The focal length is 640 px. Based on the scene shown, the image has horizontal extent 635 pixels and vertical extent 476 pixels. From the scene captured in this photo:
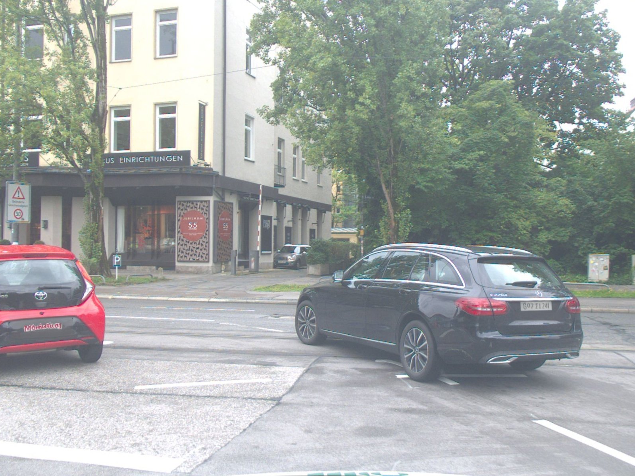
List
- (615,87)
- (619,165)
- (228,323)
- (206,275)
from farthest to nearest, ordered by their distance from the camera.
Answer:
1. (615,87)
2. (206,275)
3. (619,165)
4. (228,323)

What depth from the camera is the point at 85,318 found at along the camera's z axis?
7.59m

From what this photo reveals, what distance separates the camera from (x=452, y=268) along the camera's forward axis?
23.1 feet

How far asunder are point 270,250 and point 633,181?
19.2 m

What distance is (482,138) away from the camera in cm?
2634

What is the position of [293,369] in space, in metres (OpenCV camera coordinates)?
(-0.30, 1.53, 7.79)

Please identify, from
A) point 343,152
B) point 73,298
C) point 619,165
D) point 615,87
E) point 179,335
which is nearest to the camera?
point 73,298

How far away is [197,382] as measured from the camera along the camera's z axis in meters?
7.11

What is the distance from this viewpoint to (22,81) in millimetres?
20877

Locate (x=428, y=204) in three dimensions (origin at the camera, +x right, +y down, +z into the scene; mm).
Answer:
(4987, -1444, 28621)

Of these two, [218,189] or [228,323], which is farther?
[218,189]

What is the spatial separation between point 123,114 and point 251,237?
9.25 meters

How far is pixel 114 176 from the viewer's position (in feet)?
100

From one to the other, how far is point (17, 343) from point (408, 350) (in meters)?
4.38

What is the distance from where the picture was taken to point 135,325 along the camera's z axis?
1178cm

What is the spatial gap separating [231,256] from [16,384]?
24290 millimetres

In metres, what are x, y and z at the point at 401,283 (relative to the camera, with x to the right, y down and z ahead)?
(1.01, 0.52, 7.67)

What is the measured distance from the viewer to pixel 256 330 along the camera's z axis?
1111 centimetres

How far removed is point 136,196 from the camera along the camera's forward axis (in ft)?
103

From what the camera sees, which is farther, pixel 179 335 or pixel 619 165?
pixel 619 165

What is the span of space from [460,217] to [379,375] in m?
20.1

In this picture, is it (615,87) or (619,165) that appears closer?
(619,165)

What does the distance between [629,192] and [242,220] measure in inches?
753
